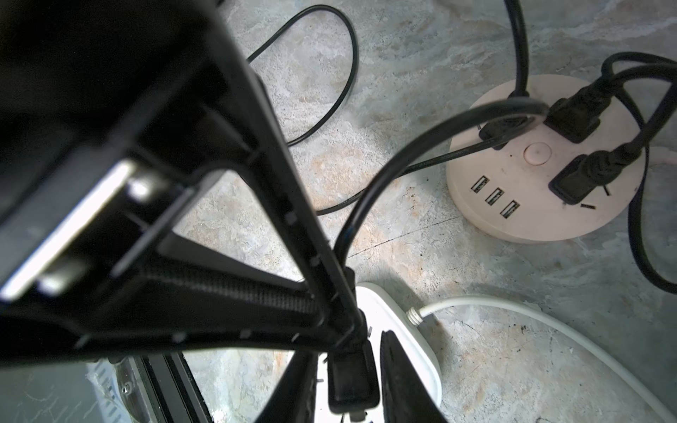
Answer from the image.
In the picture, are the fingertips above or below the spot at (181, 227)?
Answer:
Below
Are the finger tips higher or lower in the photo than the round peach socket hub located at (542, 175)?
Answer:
Lower
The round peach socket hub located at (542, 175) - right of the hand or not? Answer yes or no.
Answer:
Yes
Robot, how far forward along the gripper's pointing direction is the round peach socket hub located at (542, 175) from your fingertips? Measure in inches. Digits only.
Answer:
3.4
